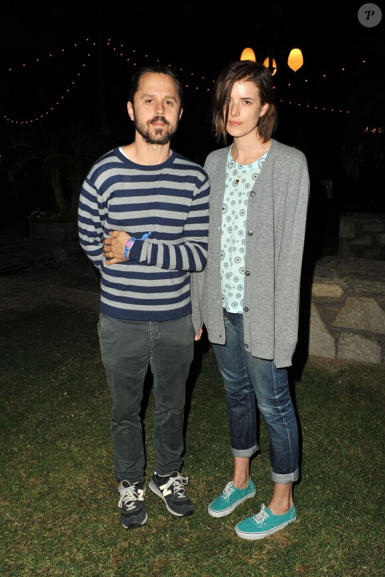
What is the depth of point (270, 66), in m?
9.95
